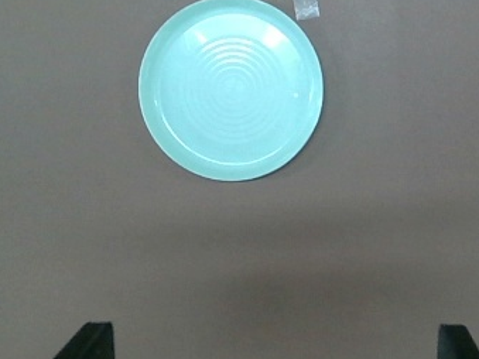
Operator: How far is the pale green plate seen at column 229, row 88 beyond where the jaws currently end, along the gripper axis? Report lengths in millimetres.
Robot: Only counting the approach direction, the pale green plate seen at column 229, row 88 is forward of the fingertip plane by 398 mm.
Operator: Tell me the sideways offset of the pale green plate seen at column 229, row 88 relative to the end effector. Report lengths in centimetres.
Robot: In the left-right direction, the pale green plate seen at column 229, row 88 is displaced from the claw by 7.4 cm to the left.
